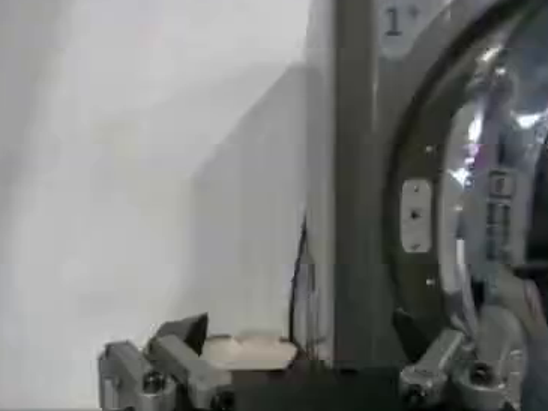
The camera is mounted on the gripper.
* **pixel (x=403, y=240) vs pixel (x=290, y=155) farther:** pixel (x=290, y=155)
* **camera-to-pixel (x=301, y=170) distance (metres):** 1.30
* **camera range to pixel (x=260, y=336) (metres):** 1.26
* **pixel (x=66, y=303) camera range (metres):** 1.29
* **pixel (x=240, y=72) camera distance (metres):** 1.33
